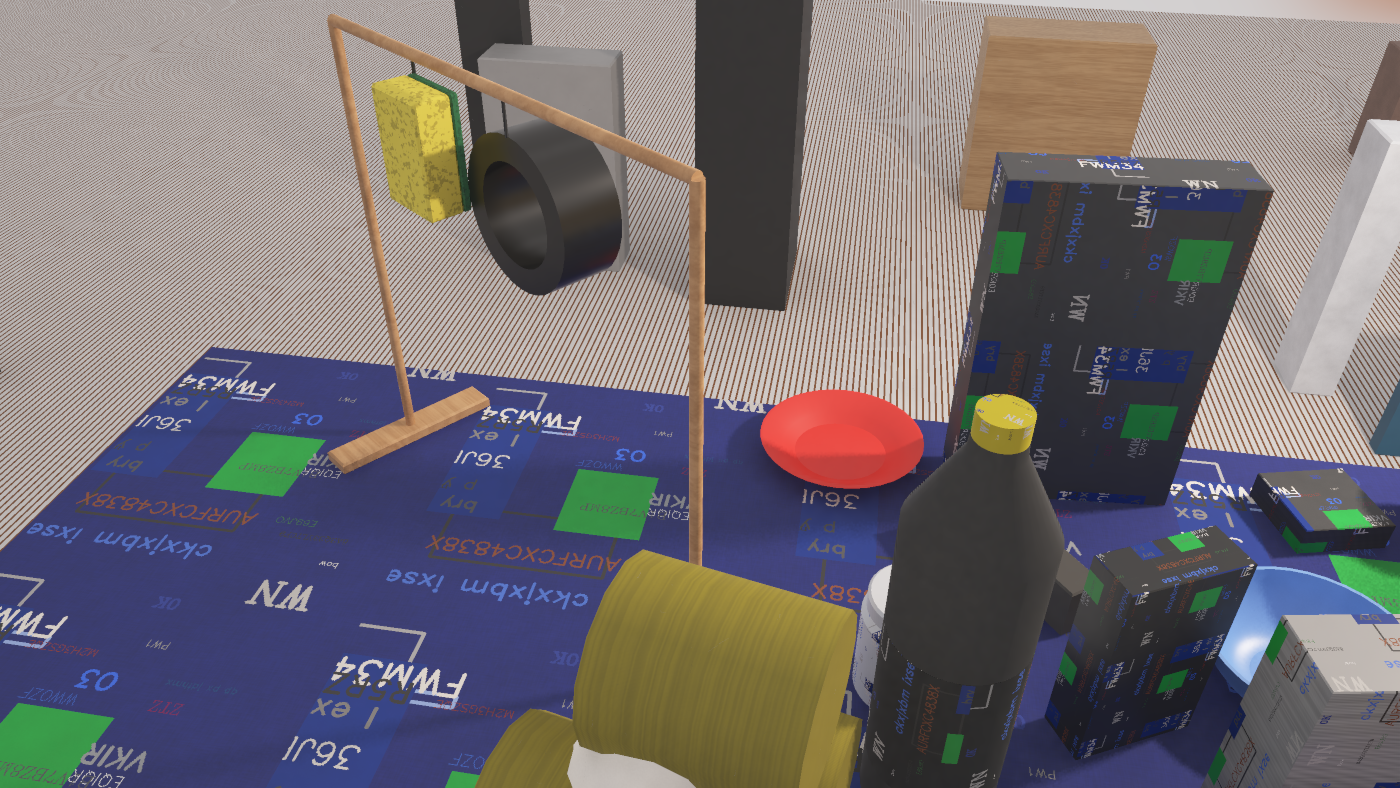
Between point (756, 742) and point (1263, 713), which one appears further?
point (1263, 713)

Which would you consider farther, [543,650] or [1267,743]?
[543,650]

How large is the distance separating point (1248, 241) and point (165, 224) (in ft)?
9.326

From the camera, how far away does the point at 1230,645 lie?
78.9 cm

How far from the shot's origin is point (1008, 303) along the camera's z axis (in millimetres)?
829

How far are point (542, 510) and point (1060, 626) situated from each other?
0.443m

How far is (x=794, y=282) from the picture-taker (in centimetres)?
262.3

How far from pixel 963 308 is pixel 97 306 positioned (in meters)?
2.095

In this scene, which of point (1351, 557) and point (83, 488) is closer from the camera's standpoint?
point (1351, 557)

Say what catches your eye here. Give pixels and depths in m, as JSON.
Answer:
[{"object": "plate", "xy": [842, 439], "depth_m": 1.004}]

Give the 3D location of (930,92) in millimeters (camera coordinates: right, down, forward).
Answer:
(843, -1103, 3796)

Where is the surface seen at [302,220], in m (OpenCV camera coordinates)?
(-1.110, -0.484, 2.898)

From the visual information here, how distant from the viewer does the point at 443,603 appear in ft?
2.728

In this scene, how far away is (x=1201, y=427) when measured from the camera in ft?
6.997

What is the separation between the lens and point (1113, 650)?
2.134ft

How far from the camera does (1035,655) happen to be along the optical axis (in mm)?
791

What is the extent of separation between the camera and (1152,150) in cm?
335.3

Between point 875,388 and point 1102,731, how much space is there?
1.560m
